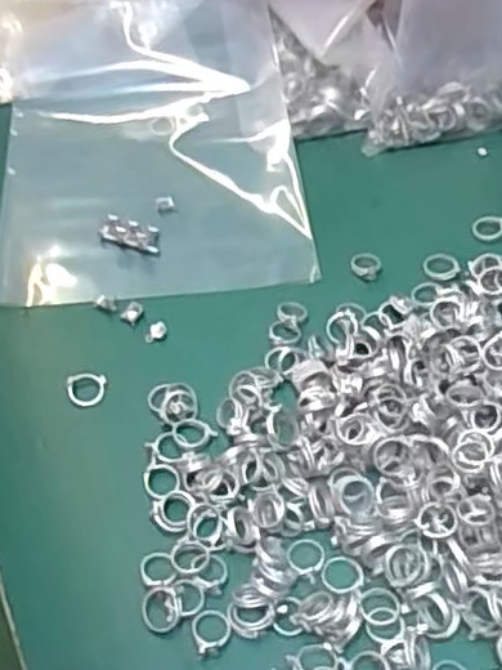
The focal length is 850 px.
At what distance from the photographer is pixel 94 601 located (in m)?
0.435

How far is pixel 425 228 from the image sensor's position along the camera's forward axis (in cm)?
60.3

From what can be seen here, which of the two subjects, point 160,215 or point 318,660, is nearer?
point 318,660

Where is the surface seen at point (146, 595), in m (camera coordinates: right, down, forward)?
(-0.055, 0.135, 0.435)

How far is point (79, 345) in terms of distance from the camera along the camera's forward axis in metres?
0.539

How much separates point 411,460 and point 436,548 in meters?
0.048

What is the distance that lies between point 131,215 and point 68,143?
10.4 centimetres

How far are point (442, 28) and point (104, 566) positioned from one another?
0.466 m

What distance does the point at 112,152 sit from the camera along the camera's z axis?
65.8 centimetres

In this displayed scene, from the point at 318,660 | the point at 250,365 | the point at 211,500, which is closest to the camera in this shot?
the point at 318,660

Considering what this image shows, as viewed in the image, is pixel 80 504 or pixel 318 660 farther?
pixel 80 504

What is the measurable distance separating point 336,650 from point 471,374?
6.73 inches

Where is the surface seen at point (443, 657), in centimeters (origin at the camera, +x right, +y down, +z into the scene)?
(9.1, 15.5, 41.6)

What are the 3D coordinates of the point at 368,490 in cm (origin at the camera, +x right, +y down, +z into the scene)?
(6.3, 8.4, 46.8)

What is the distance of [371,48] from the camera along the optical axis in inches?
26.45

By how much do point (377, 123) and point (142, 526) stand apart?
369mm

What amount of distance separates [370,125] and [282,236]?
0.134 m

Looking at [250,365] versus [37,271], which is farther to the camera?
[37,271]

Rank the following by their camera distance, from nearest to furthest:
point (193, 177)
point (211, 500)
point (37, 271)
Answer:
point (211, 500)
point (37, 271)
point (193, 177)

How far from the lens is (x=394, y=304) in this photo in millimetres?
556

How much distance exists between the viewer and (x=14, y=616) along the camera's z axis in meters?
0.430

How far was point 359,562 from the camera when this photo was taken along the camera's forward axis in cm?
44.6

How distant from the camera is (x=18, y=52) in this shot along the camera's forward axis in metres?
0.719
